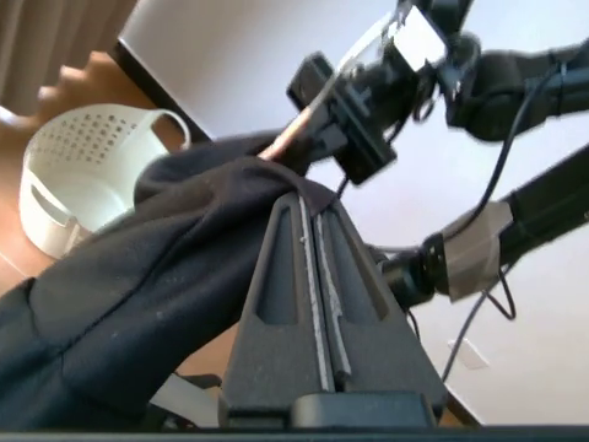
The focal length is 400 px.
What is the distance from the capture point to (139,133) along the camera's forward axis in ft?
3.86

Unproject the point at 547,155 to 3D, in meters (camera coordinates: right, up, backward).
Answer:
(0.754, 0.196, -1.205)

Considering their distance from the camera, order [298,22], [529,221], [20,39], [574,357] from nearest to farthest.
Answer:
[529,221] → [20,39] → [298,22] → [574,357]

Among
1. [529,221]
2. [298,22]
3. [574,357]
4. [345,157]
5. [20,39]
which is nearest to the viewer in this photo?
[345,157]

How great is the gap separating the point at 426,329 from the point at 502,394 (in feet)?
1.59

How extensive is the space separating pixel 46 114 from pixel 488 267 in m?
1.39

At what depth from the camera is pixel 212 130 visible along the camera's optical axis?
162.2 centimetres

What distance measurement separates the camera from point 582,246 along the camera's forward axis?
130.1 cm

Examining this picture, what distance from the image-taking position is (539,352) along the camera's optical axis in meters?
1.60

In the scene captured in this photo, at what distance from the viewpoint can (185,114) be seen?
63.53 inches

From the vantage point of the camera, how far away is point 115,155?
1236 millimetres

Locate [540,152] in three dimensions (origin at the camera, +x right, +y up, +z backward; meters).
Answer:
(0.735, 0.205, -1.209)

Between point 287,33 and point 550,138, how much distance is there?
86.1 cm

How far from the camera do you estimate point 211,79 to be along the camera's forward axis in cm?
149.0

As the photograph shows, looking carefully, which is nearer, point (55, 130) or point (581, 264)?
point (55, 130)

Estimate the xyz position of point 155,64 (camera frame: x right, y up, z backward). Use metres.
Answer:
(-0.547, 0.615, -1.528)

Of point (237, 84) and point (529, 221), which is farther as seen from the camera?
point (237, 84)

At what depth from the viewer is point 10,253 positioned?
1057 mm

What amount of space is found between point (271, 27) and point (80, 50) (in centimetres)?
65.7

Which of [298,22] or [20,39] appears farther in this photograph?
[298,22]

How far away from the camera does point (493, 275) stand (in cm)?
53.9

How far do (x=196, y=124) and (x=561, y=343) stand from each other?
166.2 centimetres

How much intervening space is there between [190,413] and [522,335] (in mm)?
1313
